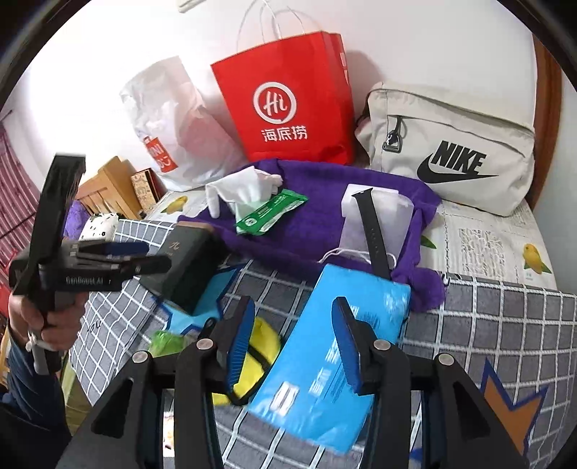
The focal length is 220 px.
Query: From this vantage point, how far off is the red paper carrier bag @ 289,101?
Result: About 0.327 m.
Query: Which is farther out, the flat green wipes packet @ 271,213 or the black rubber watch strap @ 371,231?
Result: The flat green wipes packet is the more distant one.
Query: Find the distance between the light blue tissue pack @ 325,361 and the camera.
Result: Approximately 0.153 m.
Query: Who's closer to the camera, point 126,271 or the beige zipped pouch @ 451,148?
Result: Closer: point 126,271
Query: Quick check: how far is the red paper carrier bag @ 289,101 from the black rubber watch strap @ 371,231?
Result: Approximately 0.262 m.
